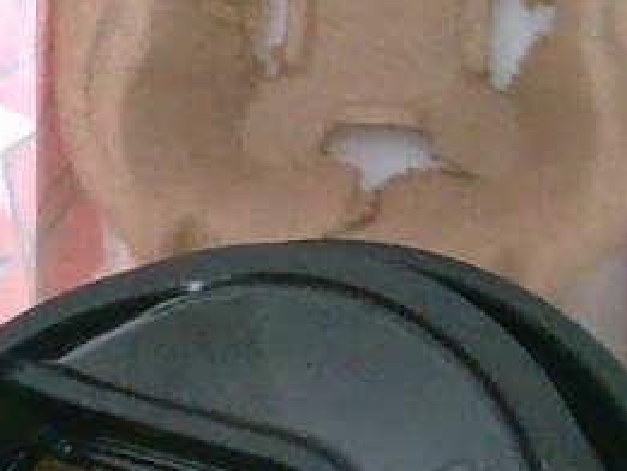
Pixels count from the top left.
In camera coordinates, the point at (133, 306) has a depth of 99 mm.
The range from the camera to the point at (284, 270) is 95 mm.
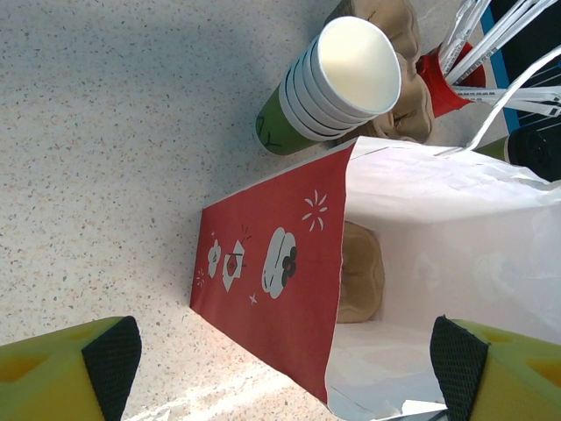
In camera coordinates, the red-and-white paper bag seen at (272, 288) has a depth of 192 mm.
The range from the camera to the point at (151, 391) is 331 mm.
